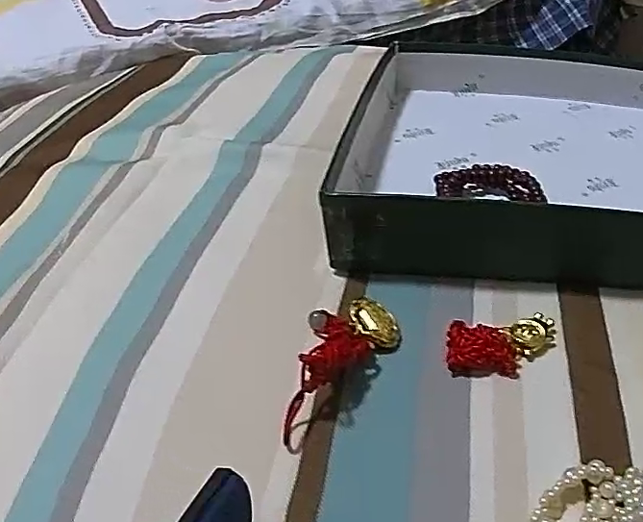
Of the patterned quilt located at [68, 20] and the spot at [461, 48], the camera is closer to the spot at [461, 48].
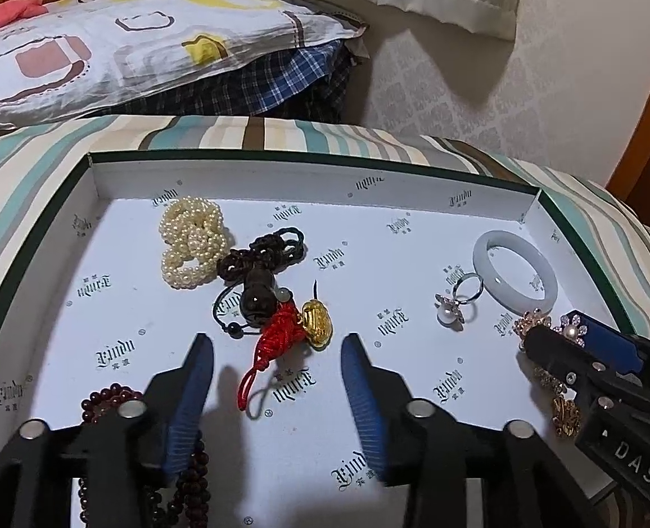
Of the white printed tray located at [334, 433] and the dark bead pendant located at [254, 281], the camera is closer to the white printed tray.
